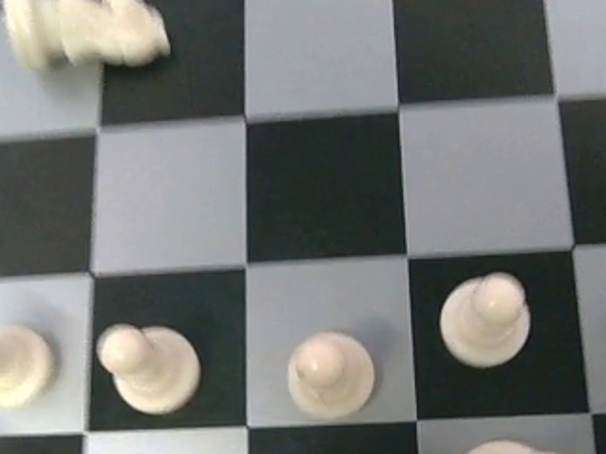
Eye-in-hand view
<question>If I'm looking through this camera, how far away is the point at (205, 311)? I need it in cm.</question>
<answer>Depth: 14.5 cm.</answer>
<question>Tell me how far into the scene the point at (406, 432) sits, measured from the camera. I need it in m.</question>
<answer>I'd say 0.132 m.</answer>
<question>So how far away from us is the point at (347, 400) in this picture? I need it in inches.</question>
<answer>Roughly 5.1 in from the viewpoint.</answer>
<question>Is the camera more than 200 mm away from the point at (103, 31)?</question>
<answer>no</answer>
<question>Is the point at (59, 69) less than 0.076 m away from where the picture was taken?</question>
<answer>no</answer>
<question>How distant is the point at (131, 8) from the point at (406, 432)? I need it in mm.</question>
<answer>Roughly 103 mm.</answer>
